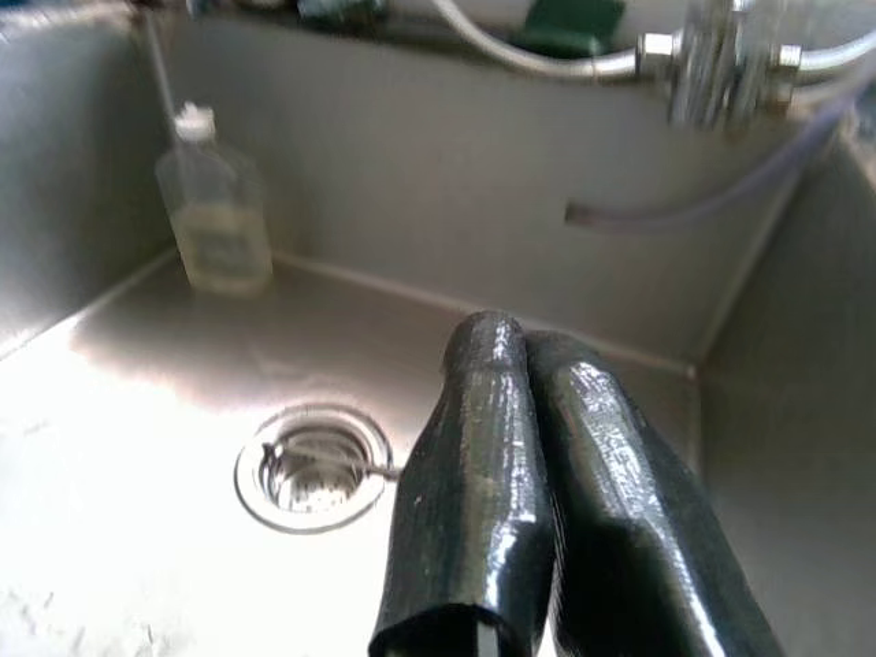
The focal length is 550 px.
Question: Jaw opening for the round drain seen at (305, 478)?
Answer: ~10.7 cm

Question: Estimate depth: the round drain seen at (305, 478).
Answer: ~39.1 cm

